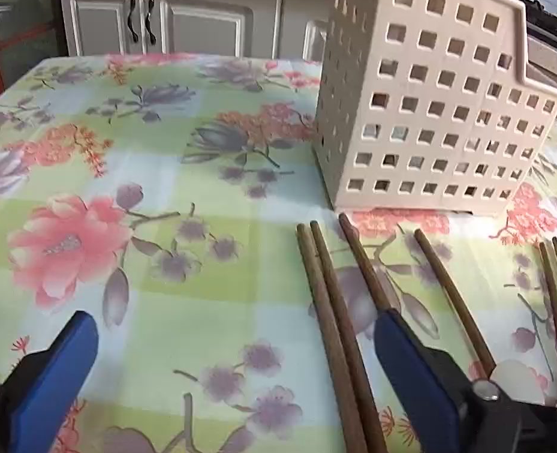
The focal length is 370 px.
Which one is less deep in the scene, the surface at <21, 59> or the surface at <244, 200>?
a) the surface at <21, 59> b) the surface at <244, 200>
b) the surface at <244, 200>

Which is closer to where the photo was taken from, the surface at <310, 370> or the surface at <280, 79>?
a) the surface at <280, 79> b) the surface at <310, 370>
b) the surface at <310, 370>

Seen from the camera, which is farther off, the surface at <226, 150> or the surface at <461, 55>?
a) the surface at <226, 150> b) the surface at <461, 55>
a) the surface at <226, 150>

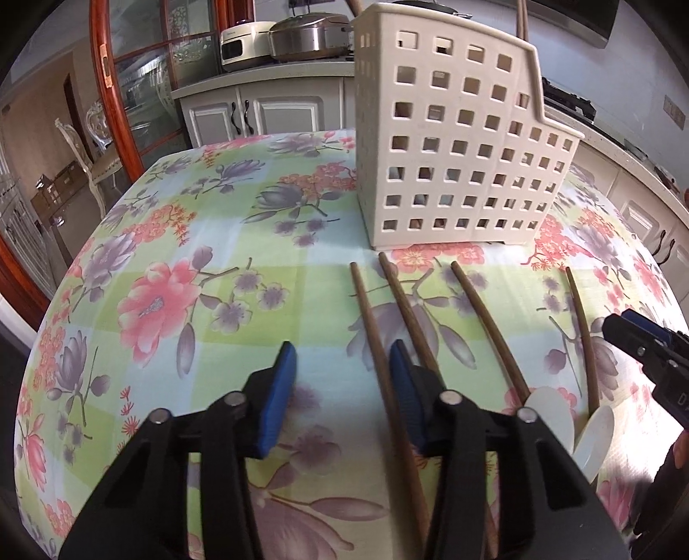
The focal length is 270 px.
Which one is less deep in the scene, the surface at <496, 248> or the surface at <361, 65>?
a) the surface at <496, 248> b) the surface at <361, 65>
b) the surface at <361, 65>

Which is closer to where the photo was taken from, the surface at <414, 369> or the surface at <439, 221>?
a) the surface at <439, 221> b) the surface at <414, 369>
b) the surface at <414, 369>

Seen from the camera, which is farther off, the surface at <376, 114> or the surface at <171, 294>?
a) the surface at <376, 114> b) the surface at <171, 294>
b) the surface at <171, 294>

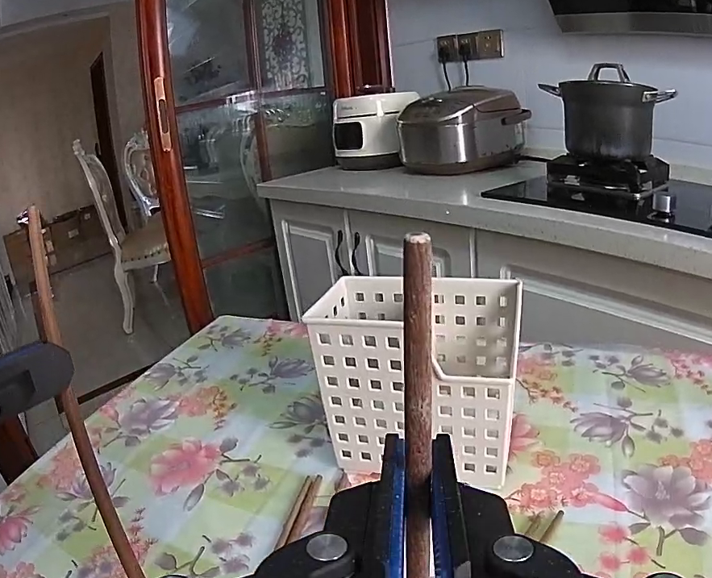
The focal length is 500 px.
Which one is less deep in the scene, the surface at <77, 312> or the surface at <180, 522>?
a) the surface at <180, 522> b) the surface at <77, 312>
a) the surface at <180, 522>

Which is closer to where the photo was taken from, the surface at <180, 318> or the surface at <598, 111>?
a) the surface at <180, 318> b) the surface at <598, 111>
b) the surface at <598, 111>

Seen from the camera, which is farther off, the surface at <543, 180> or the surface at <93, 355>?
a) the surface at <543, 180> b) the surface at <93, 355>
b) the surface at <93, 355>

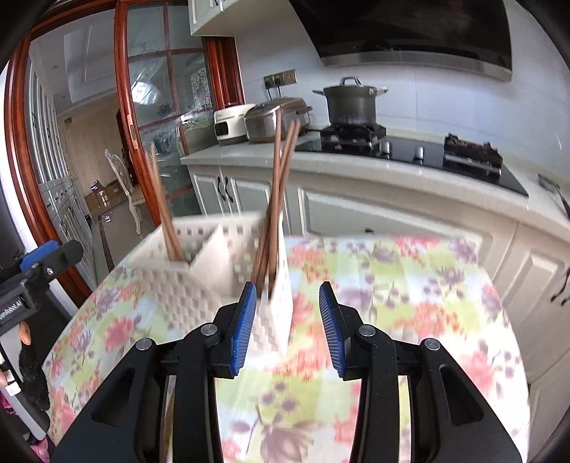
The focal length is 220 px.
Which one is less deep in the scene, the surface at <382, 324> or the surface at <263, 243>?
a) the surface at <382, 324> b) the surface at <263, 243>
b) the surface at <263, 243>

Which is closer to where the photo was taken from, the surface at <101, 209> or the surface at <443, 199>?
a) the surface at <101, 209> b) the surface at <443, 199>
b) the surface at <443, 199>

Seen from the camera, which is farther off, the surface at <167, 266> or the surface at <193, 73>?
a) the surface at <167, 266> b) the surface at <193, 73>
b) the surface at <193, 73>

